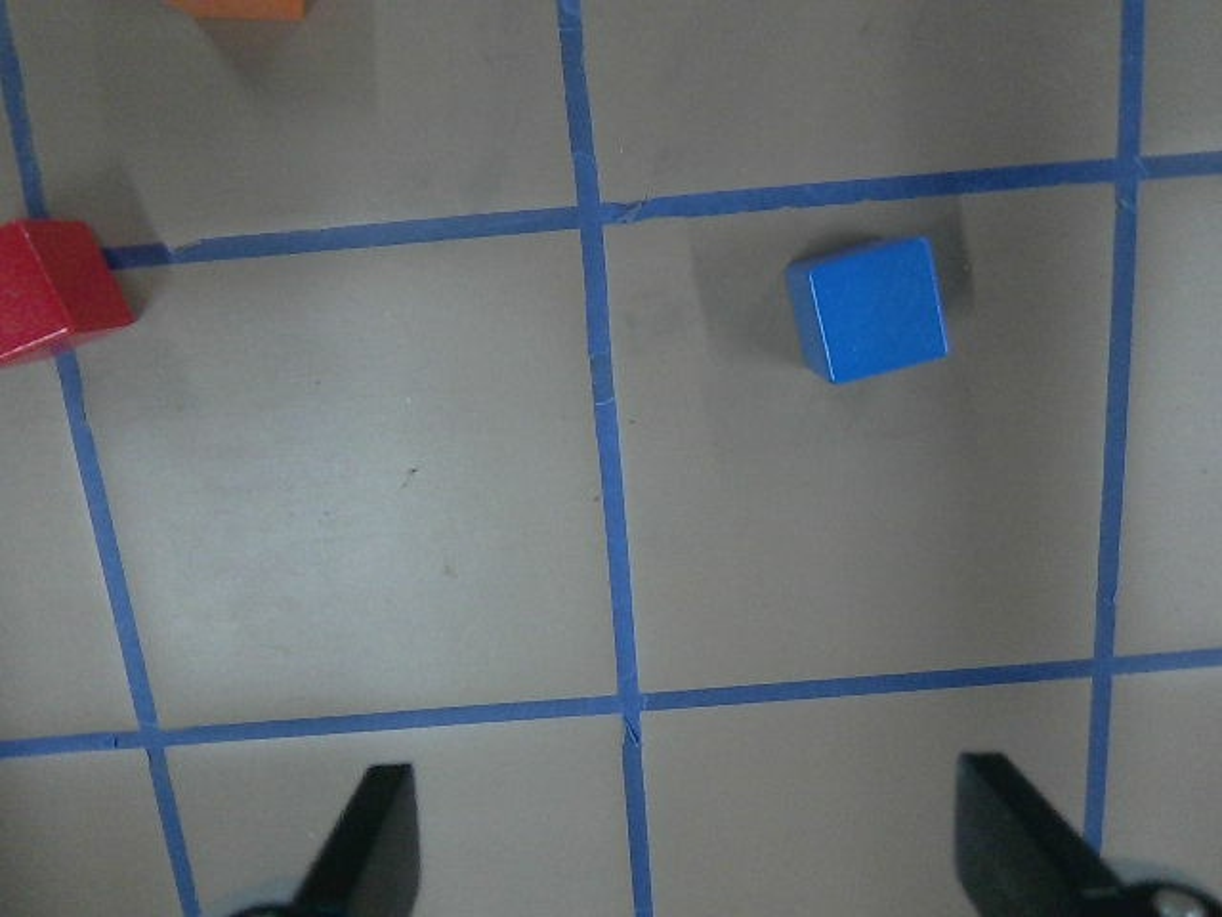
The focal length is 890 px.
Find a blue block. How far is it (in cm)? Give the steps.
Pixel: (867, 304)
Edges: (799, 327), (941, 295)
Size in pixels = √((941 - 799)² + (327 - 295)²) = 146 px
True size ≈ 5.8 cm
Depth = focal length × true size / size in pixels = 890 × 5.8 / 146 = 35.4 cm
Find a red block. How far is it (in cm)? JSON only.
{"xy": [62, 297], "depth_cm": 35.8}
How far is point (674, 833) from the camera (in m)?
0.468
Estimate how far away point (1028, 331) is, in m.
0.405
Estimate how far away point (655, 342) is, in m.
0.407
